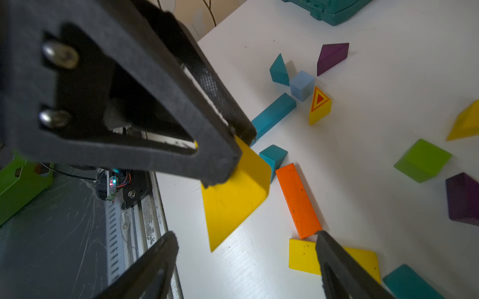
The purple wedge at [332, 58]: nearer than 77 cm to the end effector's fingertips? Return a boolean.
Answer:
True
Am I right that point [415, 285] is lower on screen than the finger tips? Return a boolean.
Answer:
True.
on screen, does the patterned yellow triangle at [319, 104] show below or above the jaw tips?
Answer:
The patterned yellow triangle at [319, 104] appears above the jaw tips in the camera image.
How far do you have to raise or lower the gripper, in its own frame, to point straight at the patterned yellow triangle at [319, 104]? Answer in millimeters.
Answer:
Shift 28 mm up.
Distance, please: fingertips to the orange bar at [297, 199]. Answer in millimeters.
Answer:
It's 150 mm.
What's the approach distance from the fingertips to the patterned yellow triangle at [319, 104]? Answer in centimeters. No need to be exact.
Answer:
19 cm in the pointing direction.
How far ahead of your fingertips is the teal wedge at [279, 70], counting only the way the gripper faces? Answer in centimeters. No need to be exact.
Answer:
That'd be 27 cm.
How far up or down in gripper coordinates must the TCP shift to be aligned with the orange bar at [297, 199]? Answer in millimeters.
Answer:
The up/down move of the end effector in its own frame that lines it up with the orange bar at [297, 199] is 72 mm down.
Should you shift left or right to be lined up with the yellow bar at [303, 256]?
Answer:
Right, as far as I can tell.
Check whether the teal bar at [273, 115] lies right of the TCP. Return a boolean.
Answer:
True
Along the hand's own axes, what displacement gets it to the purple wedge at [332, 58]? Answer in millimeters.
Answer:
Move the gripper 153 mm right, 85 mm up and 260 mm forward.
